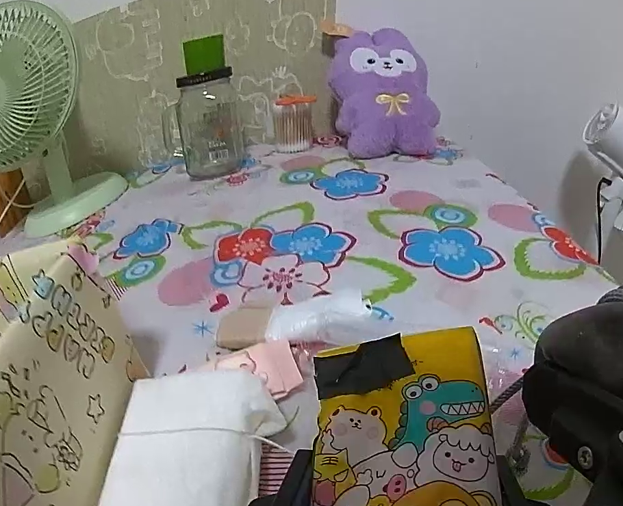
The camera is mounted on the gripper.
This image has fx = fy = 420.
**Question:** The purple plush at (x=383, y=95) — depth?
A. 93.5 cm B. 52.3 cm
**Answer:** B

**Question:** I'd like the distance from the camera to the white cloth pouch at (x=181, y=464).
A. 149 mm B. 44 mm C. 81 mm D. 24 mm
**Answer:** A

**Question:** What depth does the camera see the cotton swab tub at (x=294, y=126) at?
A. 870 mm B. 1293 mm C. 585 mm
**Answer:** C

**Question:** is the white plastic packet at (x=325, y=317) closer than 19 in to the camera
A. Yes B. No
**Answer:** A

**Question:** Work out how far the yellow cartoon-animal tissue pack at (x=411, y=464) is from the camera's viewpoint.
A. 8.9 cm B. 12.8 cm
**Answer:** A

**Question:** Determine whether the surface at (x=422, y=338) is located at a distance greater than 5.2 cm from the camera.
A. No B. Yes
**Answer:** B

